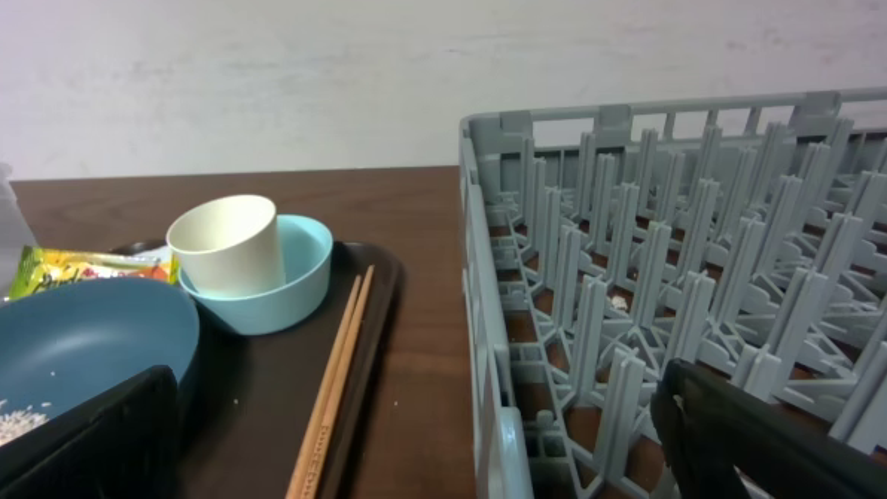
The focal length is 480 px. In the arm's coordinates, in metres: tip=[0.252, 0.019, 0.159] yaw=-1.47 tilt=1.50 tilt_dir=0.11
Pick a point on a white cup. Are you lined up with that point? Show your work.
White cup: at (237, 276)
Where the gripper would land if lowered vertically: below the image
Error right in the image ≈ -0.132 m
Error up in the image ≈ 0.207 m
Image right, in the arm's axes = (cos(yaw), sin(yaw)) = (cos(-1.47), sin(-1.47)) = (0.101, -0.995)
Image up, in the arm's axes = (-sin(yaw), cos(yaw)) = (0.995, 0.101)
Move = error right × image right + error up × image up = -0.132 × (0.101, -0.995) + 0.207 × (0.995, 0.101) = (0.193, 0.152) m
Goal = tip + move = (0.252, 0.019) + (0.193, 0.152) = (0.445, 0.171) m
Distance to move = √(0.193² + 0.152²) = 0.246 m
Lined up (within 0.02 m)? 0.246 ≥ 0.02, so no
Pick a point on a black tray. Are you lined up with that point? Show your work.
Black tray: at (259, 371)
Where the gripper would land if lowered vertically: below the image
Error right in the image ≈ -0.124 m
Error up in the image ≈ 0.178 m
Image right, in the arm's axes = (cos(yaw), sin(yaw)) = (cos(-1.47), sin(-1.47)) = (0.101, -0.995)
Image up, in the arm's axes = (-sin(yaw), cos(yaw)) = (0.995, 0.101)
Move = error right × image right + error up × image up = -0.124 × (0.101, -0.995) + 0.178 × (0.995, 0.101) = (0.165, 0.141) m
Goal = tip + move = (0.252, 0.019) + (0.165, 0.141) = (0.417, 0.160) m
Distance to move = √(0.165² + 0.141²) = 0.217 m
Lined up (within 0.02 m)? 0.217 ≥ 0.02, so no
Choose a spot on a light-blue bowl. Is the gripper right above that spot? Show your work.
Light-blue bowl: at (270, 312)
Where the gripper would land if lowered vertically: below the image
Error right in the image ≈ -0.118 m
Error up in the image ≈ 0.209 m
Image right, in the arm's axes = (cos(yaw), sin(yaw)) = (cos(-1.47), sin(-1.47)) = (0.101, -0.995)
Image up, in the arm's axes = (-sin(yaw), cos(yaw)) = (0.995, 0.101)
Move = error right × image right + error up × image up = -0.118 × (0.101, -0.995) + 0.209 × (0.995, 0.101) = (0.196, 0.139) m
Goal = tip + move = (0.252, 0.019) + (0.196, 0.139) = (0.448, 0.158) m
Distance to move = √(0.196² + 0.139²) = 0.240 m
Lined up (within 0.02 m)? 0.240 ≥ 0.02, so no
